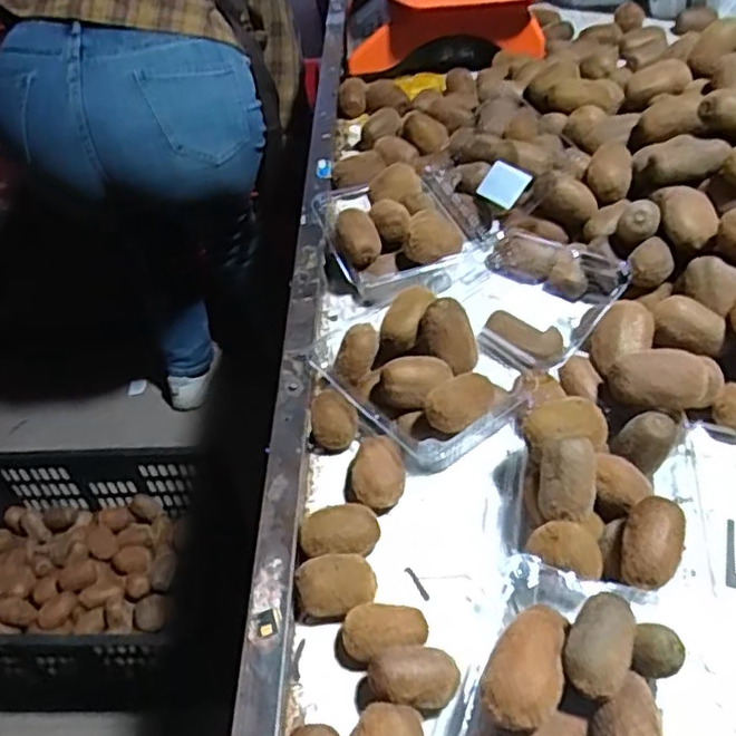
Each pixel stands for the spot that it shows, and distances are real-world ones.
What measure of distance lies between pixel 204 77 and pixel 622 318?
710mm

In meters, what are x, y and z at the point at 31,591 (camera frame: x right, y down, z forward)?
(-0.568, 0.377, 1.214)

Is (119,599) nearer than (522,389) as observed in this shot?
No

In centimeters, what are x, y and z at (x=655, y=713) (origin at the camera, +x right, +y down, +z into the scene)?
(16.4, 19.7, 41.1)

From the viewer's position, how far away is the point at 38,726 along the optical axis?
1233 mm

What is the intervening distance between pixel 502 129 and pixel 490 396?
15.47 inches

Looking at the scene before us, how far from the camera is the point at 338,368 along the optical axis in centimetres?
62.9

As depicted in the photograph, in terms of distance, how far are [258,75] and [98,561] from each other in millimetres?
852

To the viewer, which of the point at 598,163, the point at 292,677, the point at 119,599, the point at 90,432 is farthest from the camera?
the point at 90,432

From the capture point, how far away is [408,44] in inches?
40.25

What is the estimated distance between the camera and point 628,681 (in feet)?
1.388

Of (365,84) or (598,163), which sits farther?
(365,84)

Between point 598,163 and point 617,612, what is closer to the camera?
point 617,612

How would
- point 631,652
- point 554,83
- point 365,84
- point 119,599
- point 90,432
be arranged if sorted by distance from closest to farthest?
point 631,652
point 554,83
point 365,84
point 119,599
point 90,432

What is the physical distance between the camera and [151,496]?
51.74 inches

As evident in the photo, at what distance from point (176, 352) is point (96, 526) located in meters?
0.447

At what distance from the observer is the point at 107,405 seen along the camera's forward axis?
67.99 inches

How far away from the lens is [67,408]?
173.4cm

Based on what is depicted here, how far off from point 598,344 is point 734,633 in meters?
0.238

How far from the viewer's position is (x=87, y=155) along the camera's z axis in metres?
1.048

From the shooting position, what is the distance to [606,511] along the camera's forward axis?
0.516 metres

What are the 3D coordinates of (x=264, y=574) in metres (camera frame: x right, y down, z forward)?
(-0.074, 0.148, 0.516)

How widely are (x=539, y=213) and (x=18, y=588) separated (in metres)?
1.057
